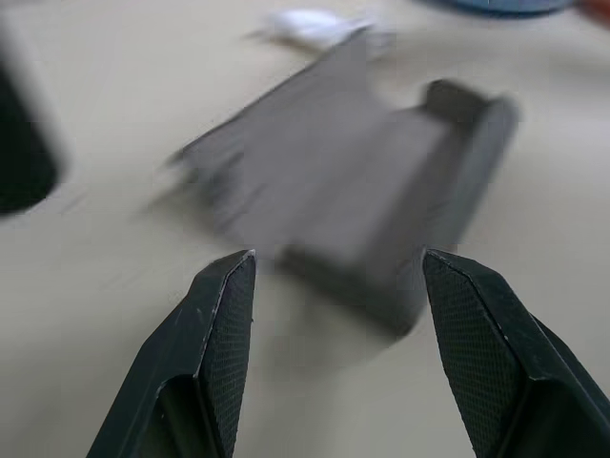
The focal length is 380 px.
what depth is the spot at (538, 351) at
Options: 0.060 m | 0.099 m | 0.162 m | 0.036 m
0.060 m
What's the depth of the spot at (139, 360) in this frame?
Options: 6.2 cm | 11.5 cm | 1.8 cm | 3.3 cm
6.2 cm
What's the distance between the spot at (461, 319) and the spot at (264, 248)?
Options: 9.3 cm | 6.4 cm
9.3 cm
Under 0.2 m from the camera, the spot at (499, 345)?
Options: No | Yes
Yes
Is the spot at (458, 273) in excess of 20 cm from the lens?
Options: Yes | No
No
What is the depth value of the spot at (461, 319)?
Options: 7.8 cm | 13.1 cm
7.8 cm
